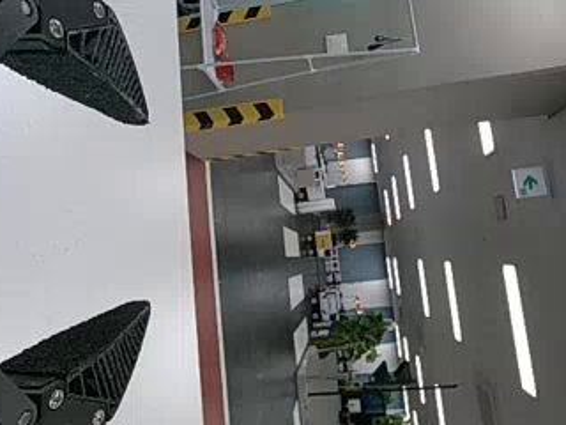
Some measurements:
I'm wondering how far the point at x=540, y=285 is from the point at x=305, y=376.
Options: 214 cm | 436 cm
436 cm
Which one is more distant from the lens: the point at x=292, y=34 or the point at x=458, y=388?
Options: the point at x=458, y=388 | the point at x=292, y=34
the point at x=458, y=388
distance camera the point at x=209, y=188
Options: 541 cm | 332 cm
332 cm
Is the point at x=190, y=321 nearer the camera than the point at x=107, y=277, or is it the reverse?
Options: the point at x=190, y=321 | the point at x=107, y=277
the point at x=107, y=277
camera to the point at x=540, y=285 distance pls
Options: 586 cm | 1082 cm | 1999 cm | 317 cm
317 cm
What is the Euclidean distance between the point at x=190, y=321 and the point at x=107, y=277?
Options: 42 cm | 23 cm
23 cm
